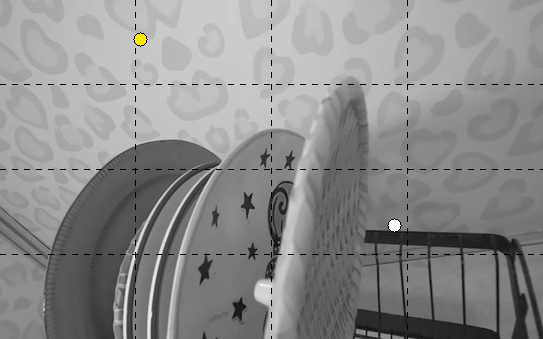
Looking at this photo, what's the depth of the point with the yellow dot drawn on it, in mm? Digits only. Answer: 425
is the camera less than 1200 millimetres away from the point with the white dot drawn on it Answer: Yep.
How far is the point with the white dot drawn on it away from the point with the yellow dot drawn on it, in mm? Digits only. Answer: 496
